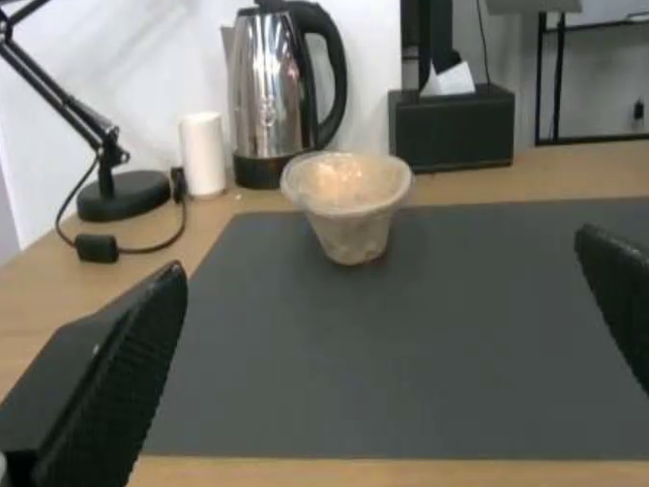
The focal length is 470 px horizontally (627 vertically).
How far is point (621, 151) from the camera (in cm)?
80.0
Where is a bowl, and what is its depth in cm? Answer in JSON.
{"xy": [354, 212], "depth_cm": 44.6}
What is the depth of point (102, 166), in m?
0.727
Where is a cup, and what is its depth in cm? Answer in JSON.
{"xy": [199, 130], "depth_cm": 72.7}
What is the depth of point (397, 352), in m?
0.367
